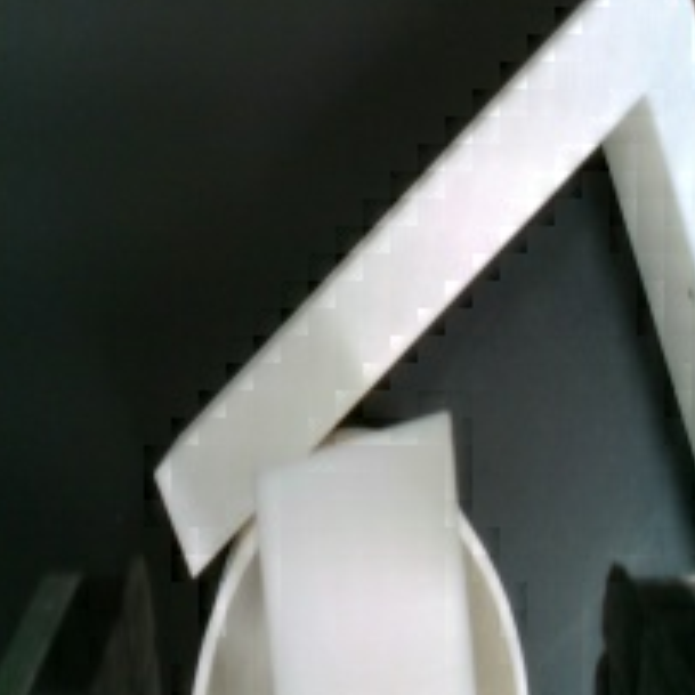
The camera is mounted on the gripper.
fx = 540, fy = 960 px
What is the distance between pixel (525, 1) and pixel (39, 265), measured point to point? Report lengths in centimeters. -> I'd say 16.6 cm.
Kindly provide the distance between pixel (90, 494) and pixel (641, 83). Report lengths in centimeters. -> About 18.3 cm.
Estimate how far from the lens pixel (641, 83) is. Report lengths in centimeters. -> Depth: 15.4 cm.
How far away from the viewer does pixel (392, 220) sit? Report lengths in centimeters. -> 15.0 cm, roughly.
Using depth, how far is pixel (59, 128) from pixel (374, 265)? Report lengths in centimeters. -> 10.5 cm or so.
what is distance of pixel (374, 265) to the camera
Report lengths in centimeters. -> Approximately 15.0 cm.
